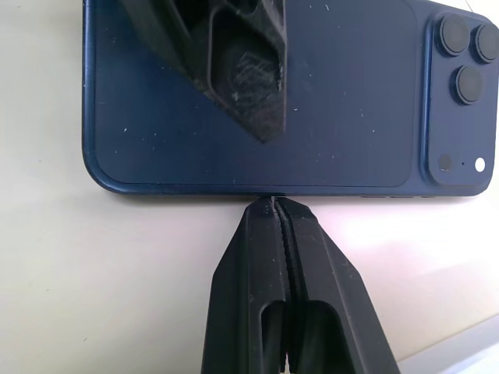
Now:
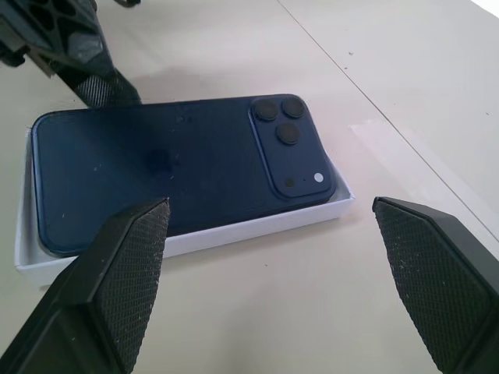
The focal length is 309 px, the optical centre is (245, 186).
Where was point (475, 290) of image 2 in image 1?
on the gripper
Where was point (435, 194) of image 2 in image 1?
out of view
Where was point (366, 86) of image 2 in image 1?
out of view
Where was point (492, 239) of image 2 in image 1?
out of view
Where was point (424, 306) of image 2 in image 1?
on the gripper
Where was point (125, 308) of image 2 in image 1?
on the gripper
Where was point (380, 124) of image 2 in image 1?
out of view
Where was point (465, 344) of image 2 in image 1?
on the gripper
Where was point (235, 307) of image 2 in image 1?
out of view
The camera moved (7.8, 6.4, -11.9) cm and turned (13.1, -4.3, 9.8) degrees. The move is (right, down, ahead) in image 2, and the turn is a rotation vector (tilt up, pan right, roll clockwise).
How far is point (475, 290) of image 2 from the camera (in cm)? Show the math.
In image 1: it moves with the camera, so can't triangulate
Depth ≈ 5.8 cm
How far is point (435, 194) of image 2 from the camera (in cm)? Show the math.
In image 1: out of view, so can't triangulate
Depth ≈ 23.5 cm
